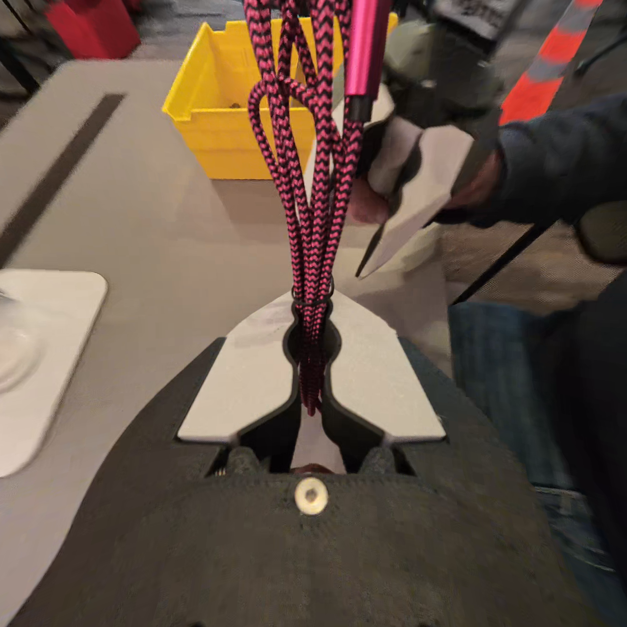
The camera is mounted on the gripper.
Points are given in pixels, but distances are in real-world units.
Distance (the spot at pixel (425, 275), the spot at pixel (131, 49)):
2.969 m
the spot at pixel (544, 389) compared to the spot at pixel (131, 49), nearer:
the spot at pixel (544, 389)
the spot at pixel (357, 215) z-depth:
0.210 m
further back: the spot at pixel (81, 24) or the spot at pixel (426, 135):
the spot at pixel (81, 24)
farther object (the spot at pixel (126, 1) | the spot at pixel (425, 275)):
the spot at pixel (126, 1)
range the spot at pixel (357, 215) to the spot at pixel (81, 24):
2.772 m
